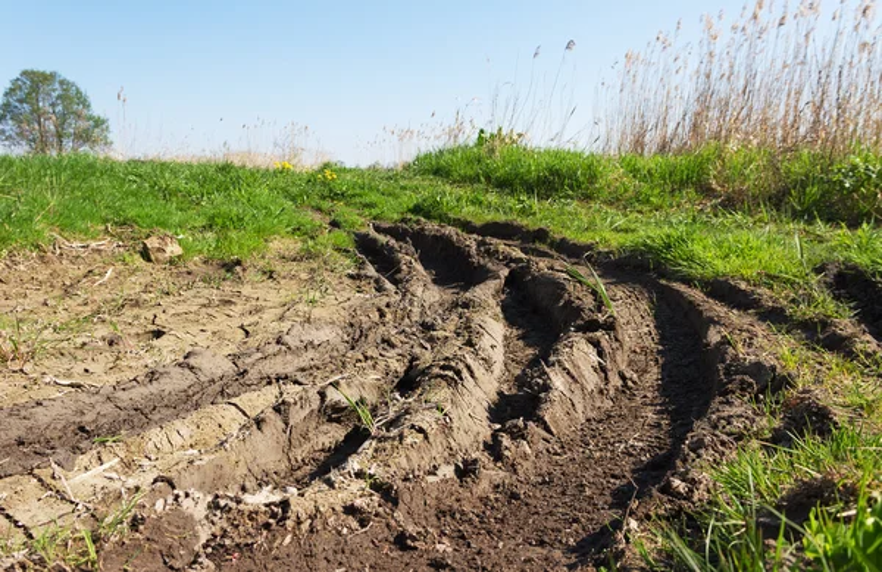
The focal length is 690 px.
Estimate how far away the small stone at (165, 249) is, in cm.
565.8
